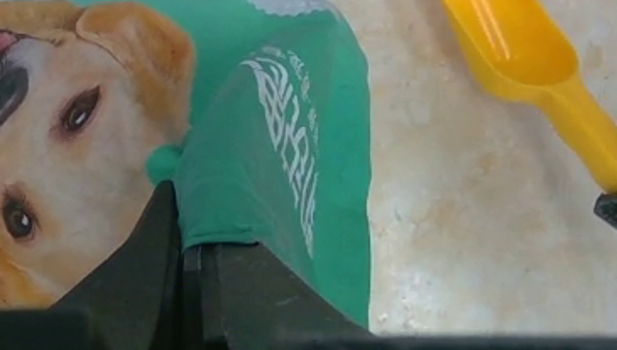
Operator: Depth reading at the surface at <242, 218>? [centimetres] Roughly is fine.
Robot: 12 cm
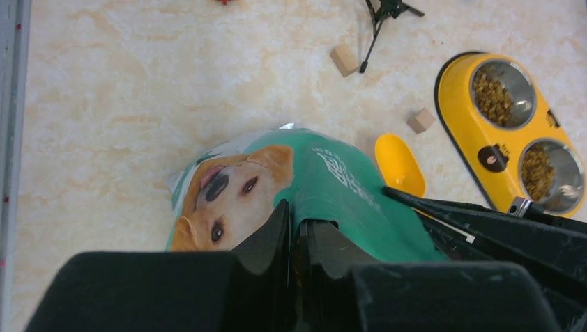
Operator: Depth reading at the surface at <455, 83>? [centimetres] Roughly is fine.
Robot: 55 cm
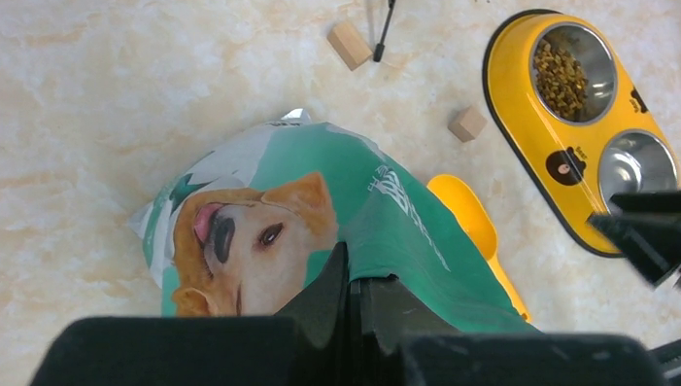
Operator: Depth reading at the surface at <609, 324>? [centimetres] Roughly is fine.
Robot: 57 cm
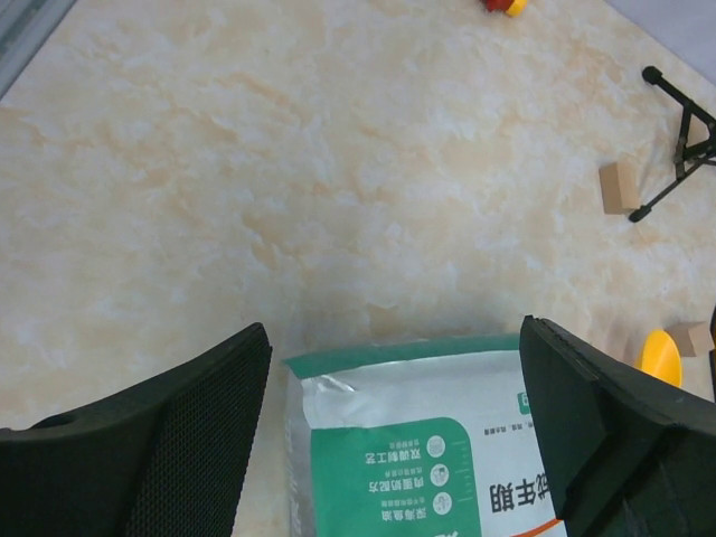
Operator: Depth reading at the surface at <361, 451>? [centimetres] Roughly is fine.
Robot: 28 cm
